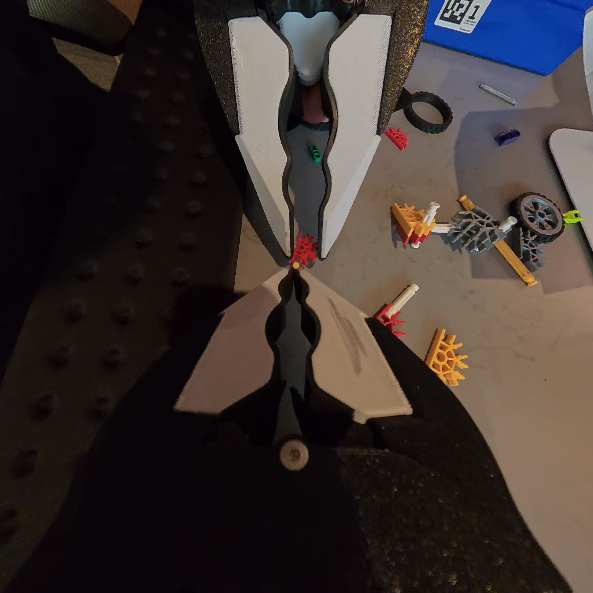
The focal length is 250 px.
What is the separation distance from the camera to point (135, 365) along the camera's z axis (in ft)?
0.391

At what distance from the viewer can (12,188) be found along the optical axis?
4.89 inches

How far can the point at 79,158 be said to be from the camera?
0.156 meters

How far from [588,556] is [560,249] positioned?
0.206 metres

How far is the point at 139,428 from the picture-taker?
0.060m

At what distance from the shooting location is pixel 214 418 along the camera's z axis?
2.45 inches

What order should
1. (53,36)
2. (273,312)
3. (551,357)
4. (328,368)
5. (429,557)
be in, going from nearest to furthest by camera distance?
(429,557) < (328,368) < (273,312) < (551,357) < (53,36)

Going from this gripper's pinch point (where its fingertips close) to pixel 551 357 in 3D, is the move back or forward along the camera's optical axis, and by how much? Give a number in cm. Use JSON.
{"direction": "forward", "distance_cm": 2.4}

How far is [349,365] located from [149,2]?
30.9 cm

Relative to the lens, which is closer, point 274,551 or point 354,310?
point 274,551

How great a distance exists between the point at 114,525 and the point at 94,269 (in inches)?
5.02

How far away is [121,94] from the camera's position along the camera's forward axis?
0.166 m

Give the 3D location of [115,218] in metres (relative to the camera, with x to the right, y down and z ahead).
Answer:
(-0.102, -0.044, 0.140)

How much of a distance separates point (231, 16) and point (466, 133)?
9.13 inches

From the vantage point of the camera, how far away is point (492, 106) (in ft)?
0.827

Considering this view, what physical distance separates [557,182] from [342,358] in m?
0.303

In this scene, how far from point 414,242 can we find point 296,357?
0.375ft

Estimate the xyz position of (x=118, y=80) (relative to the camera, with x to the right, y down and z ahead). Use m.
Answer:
(-0.121, -0.148, 0.170)

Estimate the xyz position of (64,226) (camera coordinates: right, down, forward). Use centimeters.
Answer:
(-12.7, -3.8, 13.6)

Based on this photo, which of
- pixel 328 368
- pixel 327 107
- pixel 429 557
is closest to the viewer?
pixel 429 557

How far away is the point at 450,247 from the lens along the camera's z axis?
19.2 cm

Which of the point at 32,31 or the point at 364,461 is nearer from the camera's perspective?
the point at 364,461

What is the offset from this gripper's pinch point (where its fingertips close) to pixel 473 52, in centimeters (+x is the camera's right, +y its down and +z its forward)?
(19.1, -24.9, 11.6)

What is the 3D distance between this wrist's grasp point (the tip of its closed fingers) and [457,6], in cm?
31.4

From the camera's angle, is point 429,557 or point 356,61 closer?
point 429,557

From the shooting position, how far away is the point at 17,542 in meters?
0.096

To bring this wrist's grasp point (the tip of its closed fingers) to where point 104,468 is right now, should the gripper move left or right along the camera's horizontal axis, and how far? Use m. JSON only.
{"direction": "left", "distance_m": 0.041}
